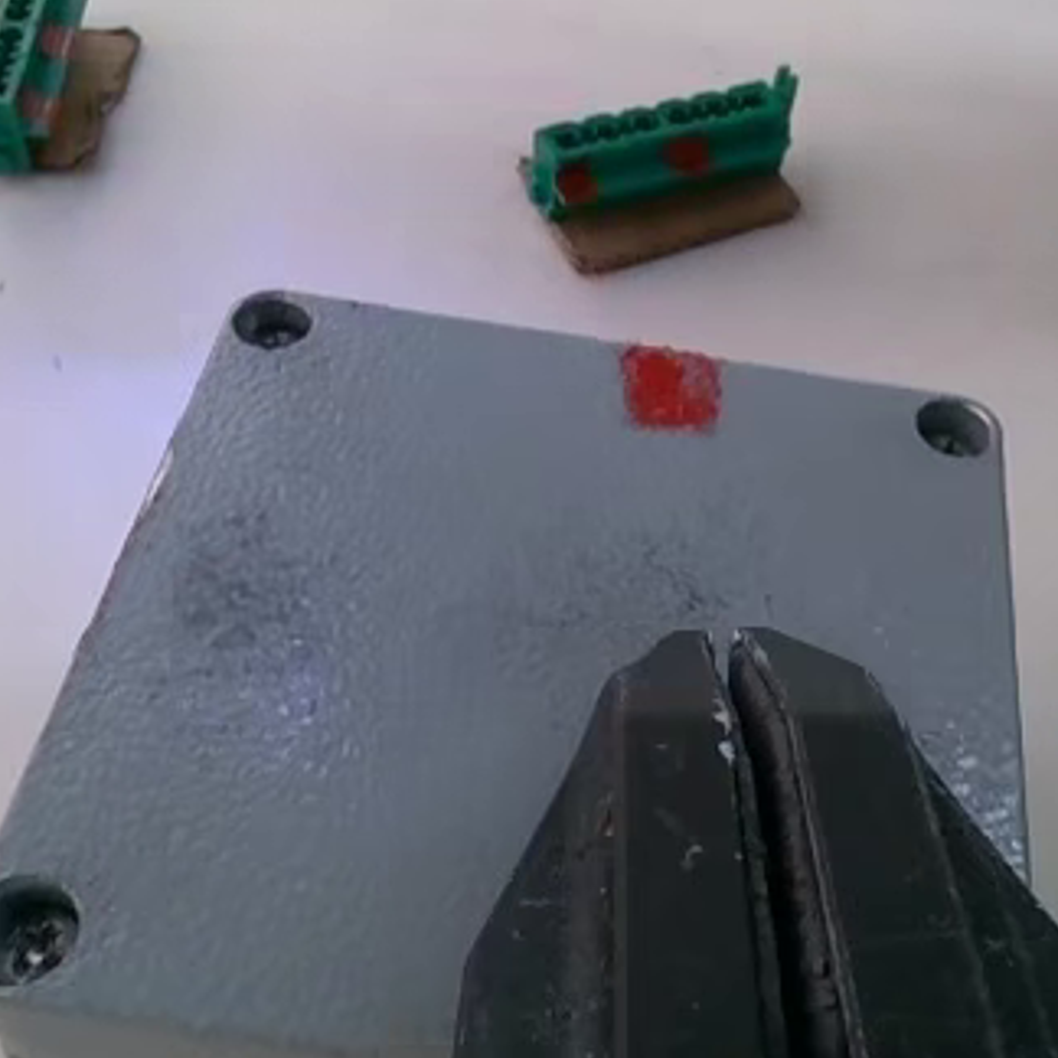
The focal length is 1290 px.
The small green connector at <644, 151> sits 189 mm from the camera.
To fit around the small green connector at <644, 151>, the fingers should spread 13 mm.
A ruler laid along the small green connector at <644, 151> would read about 42 mm.
